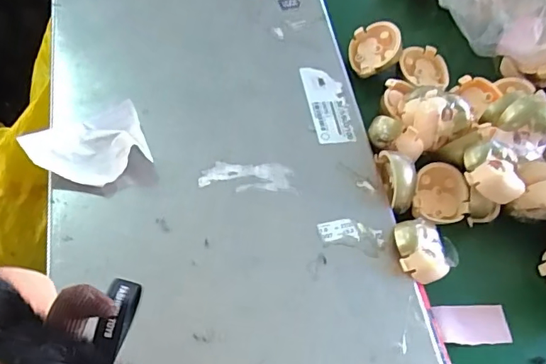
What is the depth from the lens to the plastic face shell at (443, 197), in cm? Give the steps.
Opposite edges: (439, 162), (439, 225)
Actual span across the view ≈ 4.9 cm
Span in the image = 225 - 162 = 63 px
Focal length ≈ 490 px
Distance from the camera = focal length × actual span / span in the image = 490 × 4.9 / 63 = 38.1 cm
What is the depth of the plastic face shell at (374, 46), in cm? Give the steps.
Opposite edges: (375, 21), (375, 75)
Actual span across the view ≈ 4.8 cm
Span in the image = 75 - 21 = 54 px
Distance from the camera = focal length × actual span / span in the image = 490 × 4.8 / 54 = 43.6 cm
